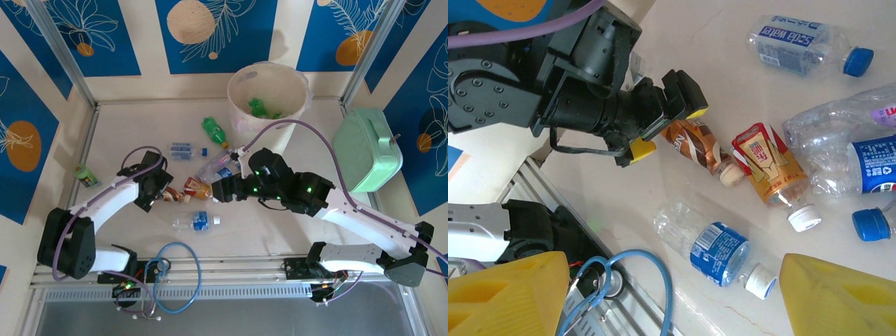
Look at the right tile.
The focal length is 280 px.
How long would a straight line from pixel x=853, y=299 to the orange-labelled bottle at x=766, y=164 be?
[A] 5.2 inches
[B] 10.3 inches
[B] 10.3 inches
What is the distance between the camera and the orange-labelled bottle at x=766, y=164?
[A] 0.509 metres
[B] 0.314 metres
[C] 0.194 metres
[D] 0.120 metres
[B] 0.314 metres
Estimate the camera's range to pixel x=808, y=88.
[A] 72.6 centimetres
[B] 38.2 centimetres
[B] 38.2 centimetres
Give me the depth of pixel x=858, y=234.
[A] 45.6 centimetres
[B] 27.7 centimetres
[B] 27.7 centimetres
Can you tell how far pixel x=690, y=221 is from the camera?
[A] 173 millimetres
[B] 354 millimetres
[B] 354 millimetres
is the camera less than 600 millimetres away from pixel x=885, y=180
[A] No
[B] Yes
[B] Yes
